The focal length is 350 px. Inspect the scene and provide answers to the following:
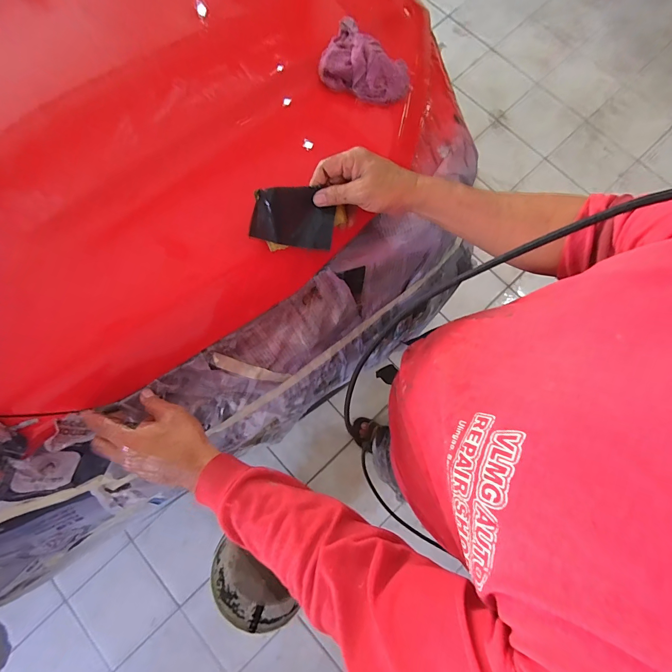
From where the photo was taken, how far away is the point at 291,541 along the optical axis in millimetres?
344

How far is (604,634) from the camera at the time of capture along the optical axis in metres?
0.143

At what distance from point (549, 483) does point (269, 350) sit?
1.332ft

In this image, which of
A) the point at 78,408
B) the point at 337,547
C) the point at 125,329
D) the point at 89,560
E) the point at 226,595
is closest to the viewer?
the point at 337,547

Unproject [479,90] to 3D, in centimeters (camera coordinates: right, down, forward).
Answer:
(69.6, -118.8, 170.2)

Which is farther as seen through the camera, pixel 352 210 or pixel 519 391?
pixel 352 210

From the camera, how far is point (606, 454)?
0.175m

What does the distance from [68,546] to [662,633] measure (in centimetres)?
77.8

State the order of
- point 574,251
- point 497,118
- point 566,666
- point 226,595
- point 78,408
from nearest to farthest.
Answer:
point 566,666, point 574,251, point 78,408, point 226,595, point 497,118

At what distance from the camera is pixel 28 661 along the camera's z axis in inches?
48.46

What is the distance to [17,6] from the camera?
1.686m

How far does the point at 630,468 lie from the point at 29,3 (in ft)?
9.140

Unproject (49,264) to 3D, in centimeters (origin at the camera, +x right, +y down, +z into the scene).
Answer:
(-37.1, -9.2, 45.3)

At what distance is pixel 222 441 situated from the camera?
57.1cm

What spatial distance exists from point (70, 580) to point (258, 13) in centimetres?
213.8

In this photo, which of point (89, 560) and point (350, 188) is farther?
point (89, 560)

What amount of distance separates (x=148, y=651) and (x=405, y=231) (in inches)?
64.05

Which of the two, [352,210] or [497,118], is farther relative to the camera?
[497,118]

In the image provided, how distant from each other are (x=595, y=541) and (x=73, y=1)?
2776 mm

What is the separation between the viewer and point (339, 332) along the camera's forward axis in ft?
1.925

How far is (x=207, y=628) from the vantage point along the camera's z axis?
1.237 meters

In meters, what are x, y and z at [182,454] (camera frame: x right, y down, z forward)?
(-0.172, 0.133, 0.394)

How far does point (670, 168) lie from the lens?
156.9 cm
